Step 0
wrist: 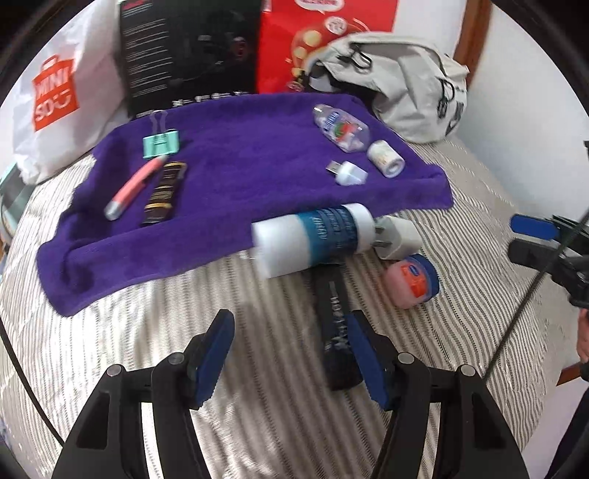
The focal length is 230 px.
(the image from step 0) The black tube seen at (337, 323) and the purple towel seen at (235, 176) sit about 0.15 m from each other.
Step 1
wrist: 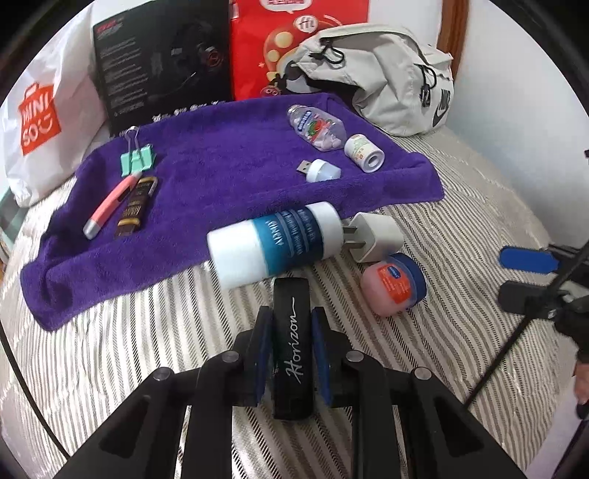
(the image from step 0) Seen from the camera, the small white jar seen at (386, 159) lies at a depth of 0.20 m.
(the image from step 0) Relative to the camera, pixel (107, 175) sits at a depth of 0.16 m.
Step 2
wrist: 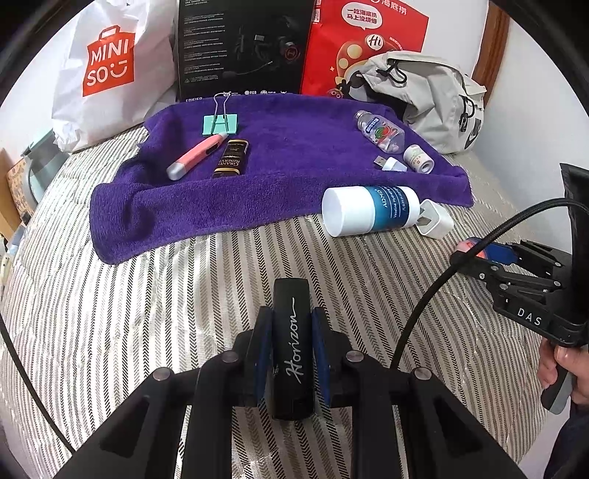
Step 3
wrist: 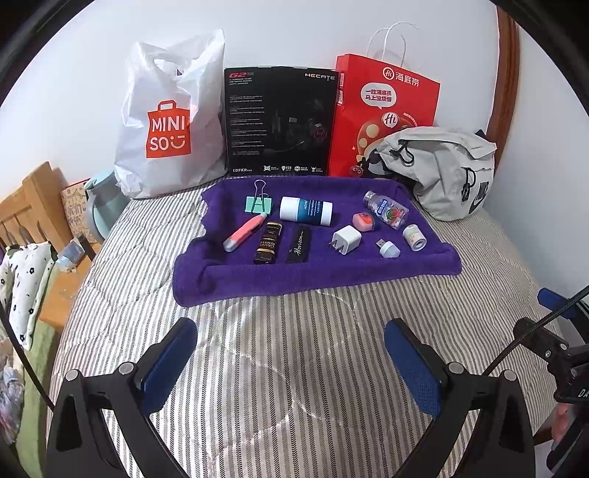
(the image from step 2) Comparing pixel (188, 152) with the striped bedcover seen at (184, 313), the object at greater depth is pixel (188, 152).
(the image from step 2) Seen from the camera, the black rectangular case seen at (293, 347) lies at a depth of 0.11 m.
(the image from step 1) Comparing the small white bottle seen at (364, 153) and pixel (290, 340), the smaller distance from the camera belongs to pixel (290, 340).
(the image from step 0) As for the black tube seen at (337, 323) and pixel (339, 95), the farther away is pixel (339, 95).
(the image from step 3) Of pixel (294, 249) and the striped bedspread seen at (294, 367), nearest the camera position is the striped bedspread seen at (294, 367).
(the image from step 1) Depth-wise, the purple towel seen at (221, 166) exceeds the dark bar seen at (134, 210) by 0.05 m.
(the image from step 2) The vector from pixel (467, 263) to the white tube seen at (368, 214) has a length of 0.10 m.
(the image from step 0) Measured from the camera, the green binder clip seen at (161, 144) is 0.19 m away.
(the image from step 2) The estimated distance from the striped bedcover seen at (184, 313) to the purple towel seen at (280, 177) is 0.11 m.
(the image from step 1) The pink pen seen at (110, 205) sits 0.16 m from the camera.
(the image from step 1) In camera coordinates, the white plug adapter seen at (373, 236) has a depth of 0.13 m.
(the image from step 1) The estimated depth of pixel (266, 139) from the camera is 0.23 m.
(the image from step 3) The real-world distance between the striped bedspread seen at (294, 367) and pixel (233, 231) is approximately 0.21 m.
